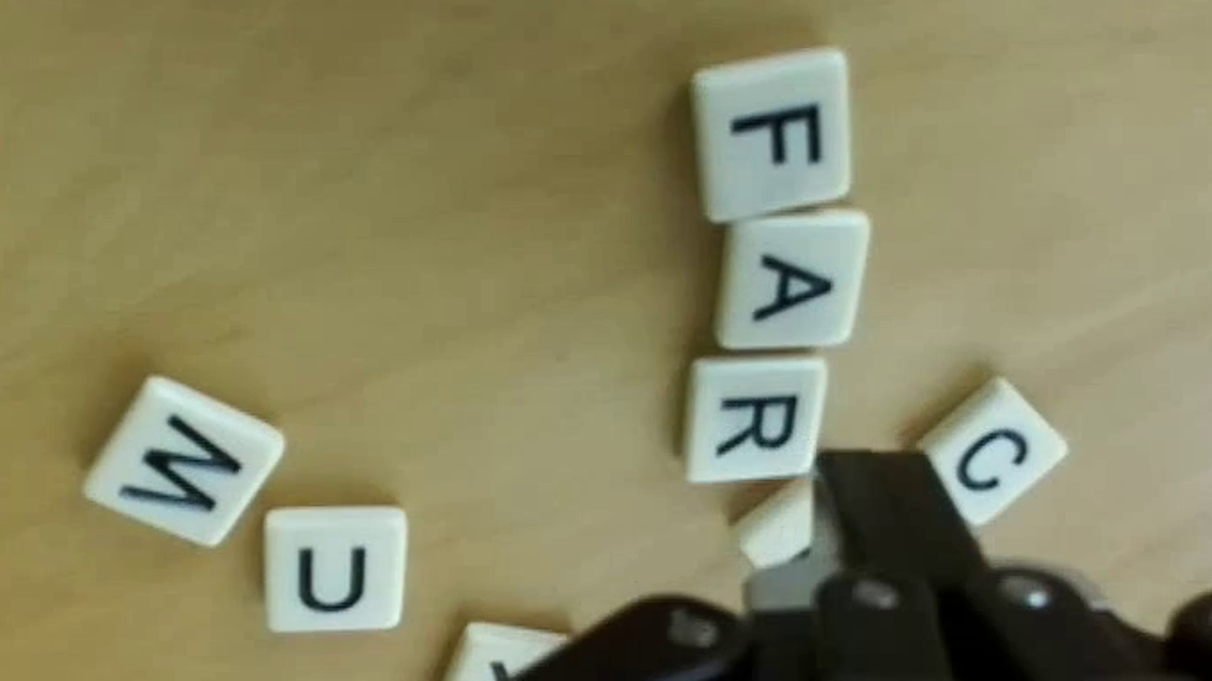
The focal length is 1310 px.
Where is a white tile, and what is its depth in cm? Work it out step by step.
Location: (189, 455)
Opposite edges: (115, 432), (254, 495)
Size in pixels = √((254 − 115)² + (495 − 432)²) = 153 px
True size ≈ 1.8 cm
Depth = focal length × true size / size in pixels = 1310 × 1.8 / 153 = 15.4 cm
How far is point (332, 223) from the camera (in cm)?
15.5
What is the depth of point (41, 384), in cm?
15.7
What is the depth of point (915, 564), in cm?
13.7
